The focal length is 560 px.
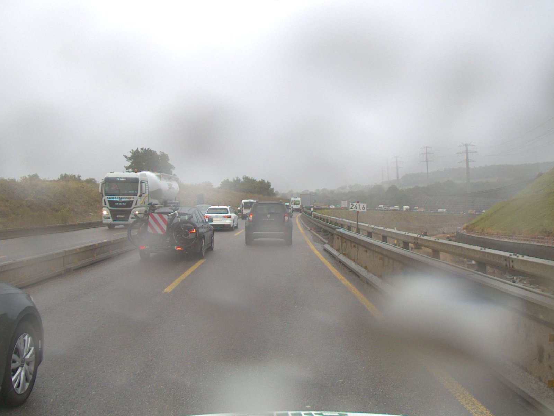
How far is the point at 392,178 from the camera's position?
16.7m

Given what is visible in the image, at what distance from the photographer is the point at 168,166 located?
14187mm

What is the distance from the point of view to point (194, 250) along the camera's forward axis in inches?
573

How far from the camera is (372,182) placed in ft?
55.2

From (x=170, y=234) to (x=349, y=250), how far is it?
5.45 metres

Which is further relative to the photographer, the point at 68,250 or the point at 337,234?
the point at 337,234

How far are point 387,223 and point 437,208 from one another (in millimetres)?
1509

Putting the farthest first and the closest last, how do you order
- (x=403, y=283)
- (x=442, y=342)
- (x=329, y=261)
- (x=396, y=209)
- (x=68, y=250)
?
(x=396, y=209), (x=329, y=261), (x=68, y=250), (x=403, y=283), (x=442, y=342)

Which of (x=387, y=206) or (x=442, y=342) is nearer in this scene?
(x=442, y=342)

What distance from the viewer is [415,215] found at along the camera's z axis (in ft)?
54.3

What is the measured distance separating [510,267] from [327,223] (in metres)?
10.5

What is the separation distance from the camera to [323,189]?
17.0 m

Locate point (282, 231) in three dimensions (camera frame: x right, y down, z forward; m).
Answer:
(0.20, 0.83, 20.48)

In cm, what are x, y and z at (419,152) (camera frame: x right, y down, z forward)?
(420, -157, 1646)

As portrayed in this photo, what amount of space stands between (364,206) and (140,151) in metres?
6.83

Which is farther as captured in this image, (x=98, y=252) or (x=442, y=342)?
(x=98, y=252)

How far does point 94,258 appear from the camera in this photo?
13862 mm

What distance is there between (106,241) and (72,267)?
38.5 inches

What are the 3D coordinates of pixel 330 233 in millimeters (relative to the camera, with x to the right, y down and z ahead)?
(1630, 718, 16893)

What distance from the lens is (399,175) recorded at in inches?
654

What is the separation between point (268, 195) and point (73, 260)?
8570 mm

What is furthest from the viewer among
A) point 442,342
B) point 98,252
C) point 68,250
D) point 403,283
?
point 98,252

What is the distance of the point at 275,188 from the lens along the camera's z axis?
16908 mm
